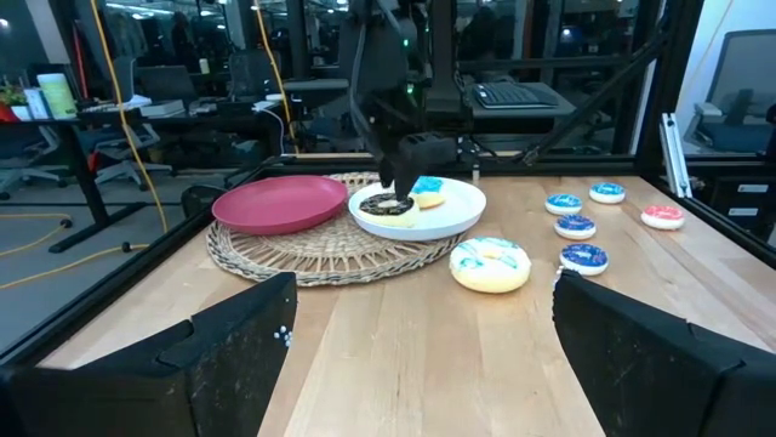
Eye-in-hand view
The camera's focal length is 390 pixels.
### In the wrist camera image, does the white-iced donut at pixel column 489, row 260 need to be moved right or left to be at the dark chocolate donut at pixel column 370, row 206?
left

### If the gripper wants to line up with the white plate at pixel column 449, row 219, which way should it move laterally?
right

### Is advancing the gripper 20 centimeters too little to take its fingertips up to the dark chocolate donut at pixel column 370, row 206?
yes

